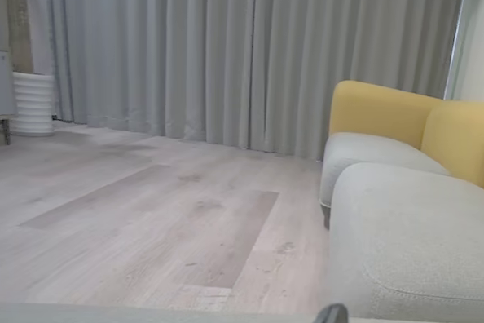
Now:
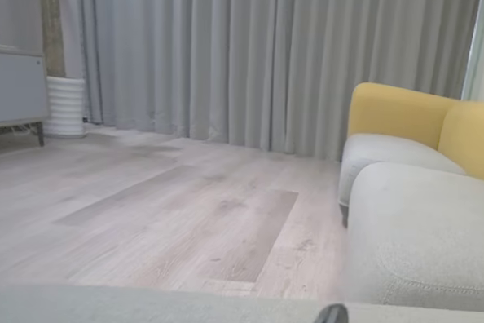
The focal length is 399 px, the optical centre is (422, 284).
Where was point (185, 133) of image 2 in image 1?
[160, 131]
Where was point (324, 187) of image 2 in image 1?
[305, 187]
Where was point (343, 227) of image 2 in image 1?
[325, 229]
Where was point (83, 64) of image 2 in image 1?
[52, 60]
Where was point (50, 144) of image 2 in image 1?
[16, 143]
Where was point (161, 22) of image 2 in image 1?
[134, 16]
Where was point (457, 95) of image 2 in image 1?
[440, 94]
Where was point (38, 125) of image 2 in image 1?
[4, 123]
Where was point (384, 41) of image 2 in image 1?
[365, 38]
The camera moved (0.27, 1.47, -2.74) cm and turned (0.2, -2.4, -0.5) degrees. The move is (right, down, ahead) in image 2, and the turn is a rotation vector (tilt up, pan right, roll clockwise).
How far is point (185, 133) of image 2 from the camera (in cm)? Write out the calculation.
In image 1: (160, 131)
Lens distortion: too large to triangulate
Depth ≈ 318.6 cm
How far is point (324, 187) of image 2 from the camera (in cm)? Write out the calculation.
In image 1: (305, 187)
Lens distortion: small
Without the rotation = (305, 187) rotated by (-0.2, 2.4, 0.5) degrees = (324, 189)
Disparity in y = 189 − 187 = 2 px, too small to triangulate
Depth ≈ 247.5 cm
